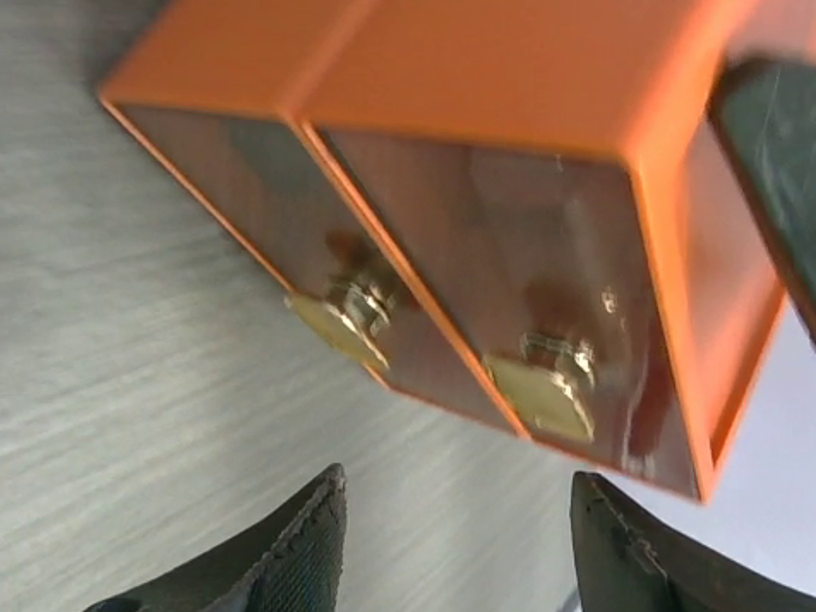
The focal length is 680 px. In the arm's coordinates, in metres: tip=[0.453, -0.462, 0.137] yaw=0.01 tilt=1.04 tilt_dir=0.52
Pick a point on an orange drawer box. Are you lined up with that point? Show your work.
Orange drawer box: pixel (480, 180)
Where the gripper would land if it went straight down: (153, 368)
Gap right in the picture ≈ 0.001 m
Gap up in the picture ≈ 0.064 m
Picture right, in the arm's axes = (cos(yaw), sin(yaw)) = (cos(0.01), sin(0.01)) = (1.000, 0.010)
Picture up, in the arm's axes = (-sin(yaw), cos(yaw)) = (-0.010, 1.000)
Move = gap right × picture right + gap up × picture up = 0.001 × (1.000, 0.010) + 0.064 × (-0.010, 1.000) = (0.000, 0.064) m
Goal = tip + move = (0.453, -0.462) + (0.000, 0.064) = (0.453, -0.398) m
Distance to move = √(0.000² + 0.064²) = 0.064 m
Lined up (within 0.02 m)? 0.064 ≥ 0.02, so no
